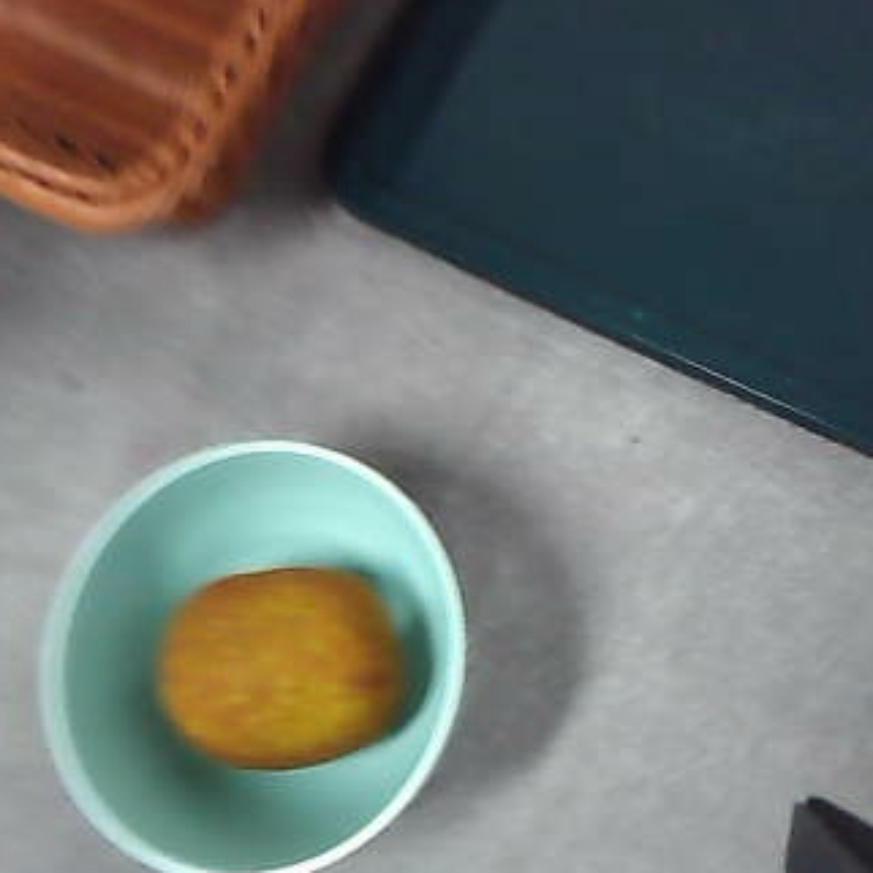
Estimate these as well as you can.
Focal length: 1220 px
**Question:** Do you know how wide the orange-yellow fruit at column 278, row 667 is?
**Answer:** Something like 71 millimetres.

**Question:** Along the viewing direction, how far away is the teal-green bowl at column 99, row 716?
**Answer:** Roughly 341 millimetres from the viewpoint.

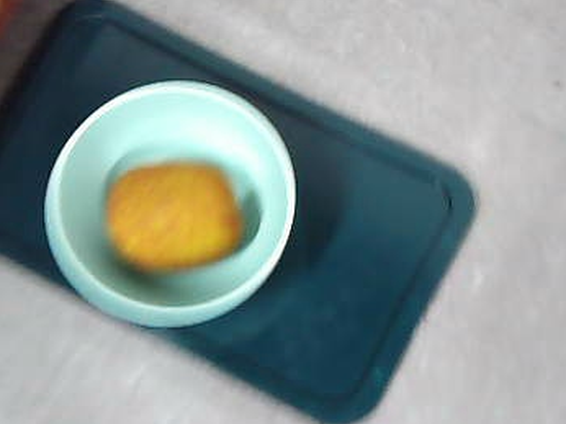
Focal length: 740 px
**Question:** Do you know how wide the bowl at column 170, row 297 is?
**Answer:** Something like 121 millimetres.

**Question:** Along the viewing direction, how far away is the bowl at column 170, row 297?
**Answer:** Roughly 374 millimetres from the viewpoint.

